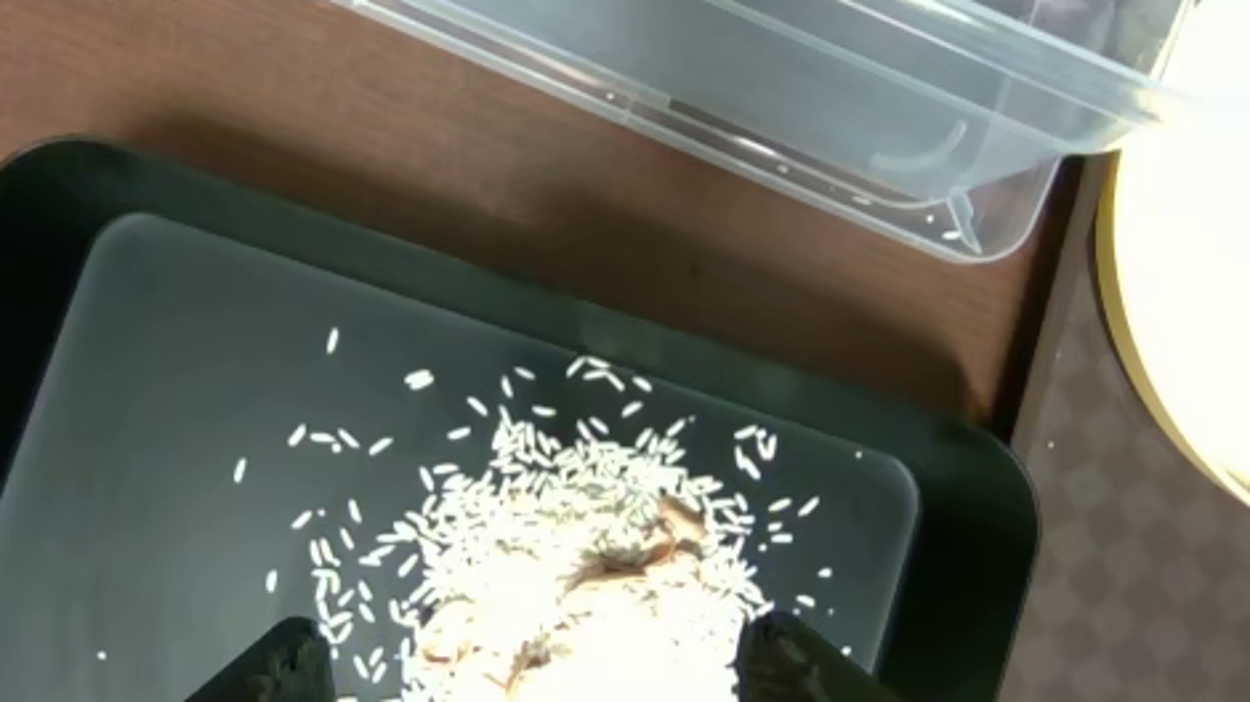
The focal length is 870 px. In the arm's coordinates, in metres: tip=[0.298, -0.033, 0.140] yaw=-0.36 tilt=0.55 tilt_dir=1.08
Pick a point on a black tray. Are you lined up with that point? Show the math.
Black tray: pixel (75, 283)
Going straight down, the gripper lands at: (480, 521)
Error right in the picture ~ -0.114 m
Error up in the picture ~ 0.065 m
Picture right, in the arm's axes = (cos(yaw), sin(yaw)) = (cos(-0.36), sin(-0.36)) = (0.936, -0.352)
Picture up, in the arm's axes = (-sin(yaw), cos(yaw)) = (0.352, 0.936)
Move = error right * picture right + error up * picture up = -0.114 * (0.936, -0.352) + 0.065 * (0.352, 0.936) = (-0.084, 0.101) m
Target = tip + move = (0.298, -0.033) + (-0.084, 0.101) = (0.214, 0.068) m
Length of the move = sqrt((-0.084)**2 + 0.101**2) = 0.131 m
Lined up (within 0.02 m)? 0.131 >= 0.02, so no
